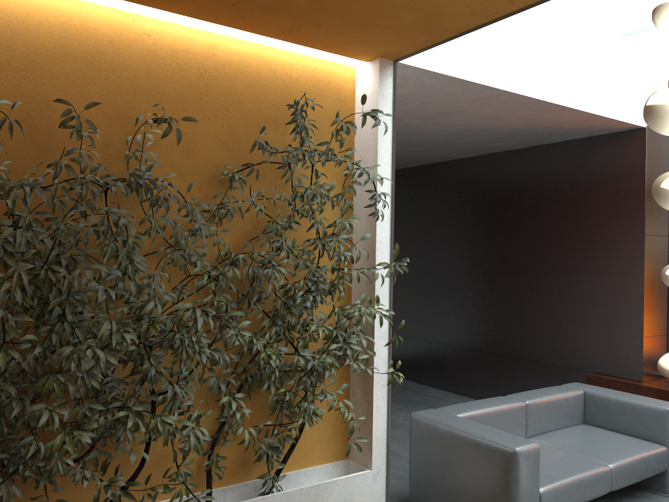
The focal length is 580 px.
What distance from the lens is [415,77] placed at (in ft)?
13.3

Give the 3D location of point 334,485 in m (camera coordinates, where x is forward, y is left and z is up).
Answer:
(3.48, 0.00, -1.41)

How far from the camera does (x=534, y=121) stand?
208 inches

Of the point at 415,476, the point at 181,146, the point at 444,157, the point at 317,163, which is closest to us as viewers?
the point at 181,146

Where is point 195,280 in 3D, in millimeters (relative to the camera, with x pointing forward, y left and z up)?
(3045, 730, -153)

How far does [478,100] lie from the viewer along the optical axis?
462cm

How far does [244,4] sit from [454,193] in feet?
16.3

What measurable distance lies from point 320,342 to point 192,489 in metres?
1.13

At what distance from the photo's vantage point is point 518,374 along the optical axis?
21.6 ft

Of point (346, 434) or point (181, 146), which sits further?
point (346, 434)

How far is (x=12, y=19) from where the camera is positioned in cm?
273

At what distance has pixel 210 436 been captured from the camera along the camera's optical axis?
3262 mm

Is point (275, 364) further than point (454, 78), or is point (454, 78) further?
point (454, 78)

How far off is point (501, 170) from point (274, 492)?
4805 mm

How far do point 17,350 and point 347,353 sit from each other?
168 cm

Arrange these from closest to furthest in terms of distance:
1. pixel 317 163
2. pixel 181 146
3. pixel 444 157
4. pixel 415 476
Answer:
pixel 181 146 → pixel 317 163 → pixel 415 476 → pixel 444 157

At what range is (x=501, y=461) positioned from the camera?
3367 millimetres

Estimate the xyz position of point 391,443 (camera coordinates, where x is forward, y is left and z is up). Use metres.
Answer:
(5.40, -0.53, -1.79)

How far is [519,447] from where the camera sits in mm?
3345

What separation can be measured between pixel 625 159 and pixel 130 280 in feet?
15.8

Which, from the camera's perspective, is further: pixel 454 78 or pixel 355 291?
pixel 454 78

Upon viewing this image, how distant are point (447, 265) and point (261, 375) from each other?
4579 mm

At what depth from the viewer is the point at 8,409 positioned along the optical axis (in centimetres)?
254
